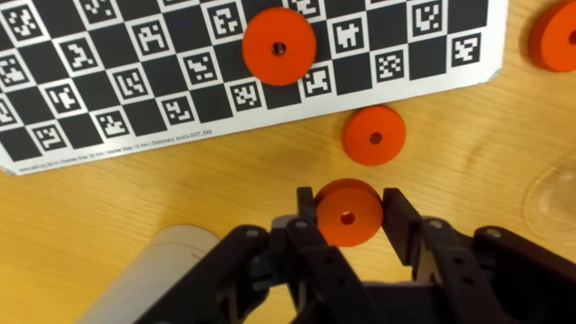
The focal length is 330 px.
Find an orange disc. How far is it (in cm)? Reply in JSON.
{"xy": [348, 209], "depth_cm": 16.1}
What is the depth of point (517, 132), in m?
0.202
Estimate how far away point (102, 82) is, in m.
0.182
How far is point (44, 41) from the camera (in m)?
0.172
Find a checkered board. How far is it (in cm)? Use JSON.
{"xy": [128, 81], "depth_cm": 18.2}
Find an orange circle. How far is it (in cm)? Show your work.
Location: (279, 26)
Edge pixels: (242, 46), (316, 46)
Span in pixels = 316 - 242 = 74 px
Physical span ~ 3.6 cm
Distance from the camera = focal length * physical span / span in pixels = 330 * 3.6 / 74 = 16.1 cm
